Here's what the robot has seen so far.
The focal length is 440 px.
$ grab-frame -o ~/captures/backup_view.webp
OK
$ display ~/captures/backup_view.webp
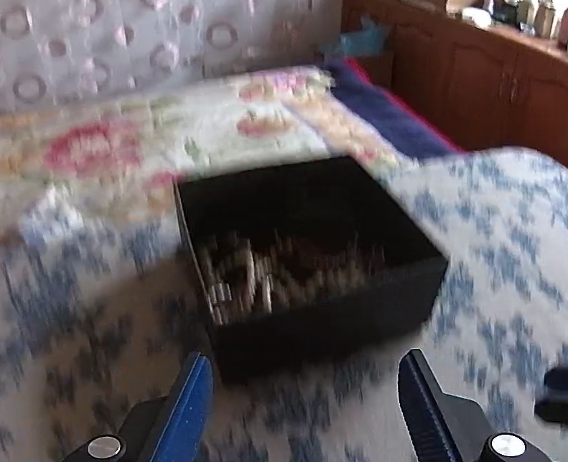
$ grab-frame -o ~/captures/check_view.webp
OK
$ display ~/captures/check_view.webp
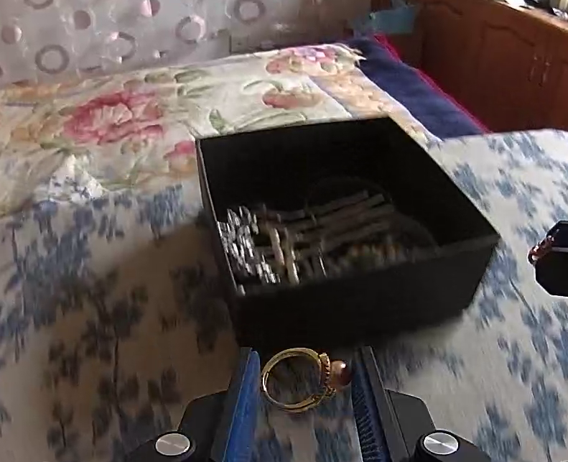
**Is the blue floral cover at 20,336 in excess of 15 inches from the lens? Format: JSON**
{"answer": false}

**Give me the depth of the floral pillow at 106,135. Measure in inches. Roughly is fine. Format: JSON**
{"answer_in": 38}

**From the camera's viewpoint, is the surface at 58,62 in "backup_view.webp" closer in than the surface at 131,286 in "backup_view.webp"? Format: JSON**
{"answer": false}

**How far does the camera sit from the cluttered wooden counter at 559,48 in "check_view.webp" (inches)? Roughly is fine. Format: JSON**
{"answer_in": 46}

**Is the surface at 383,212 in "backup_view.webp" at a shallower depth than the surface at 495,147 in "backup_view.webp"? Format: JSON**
{"answer": true}

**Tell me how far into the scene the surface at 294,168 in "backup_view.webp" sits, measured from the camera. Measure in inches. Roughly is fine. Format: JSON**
{"answer_in": 12}

